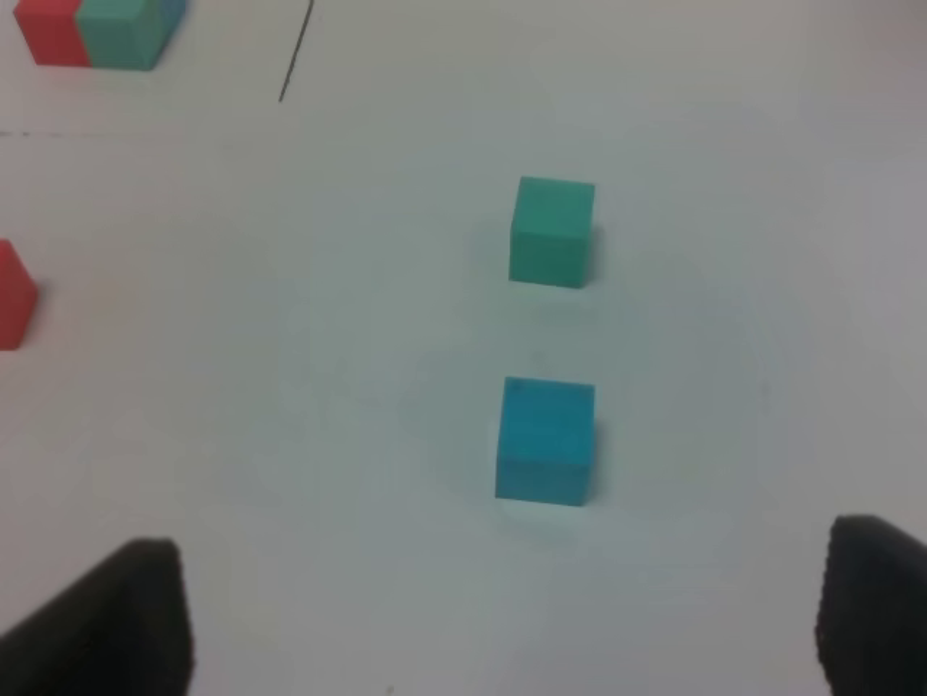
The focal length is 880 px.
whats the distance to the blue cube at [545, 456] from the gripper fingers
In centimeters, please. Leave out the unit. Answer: 26.2
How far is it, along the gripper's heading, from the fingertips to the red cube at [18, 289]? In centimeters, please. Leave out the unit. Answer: 34.1
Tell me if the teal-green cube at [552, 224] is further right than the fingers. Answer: Yes
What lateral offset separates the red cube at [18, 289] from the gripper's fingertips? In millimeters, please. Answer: left: 222
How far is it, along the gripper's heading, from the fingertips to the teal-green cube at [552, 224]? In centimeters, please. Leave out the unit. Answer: 35.6
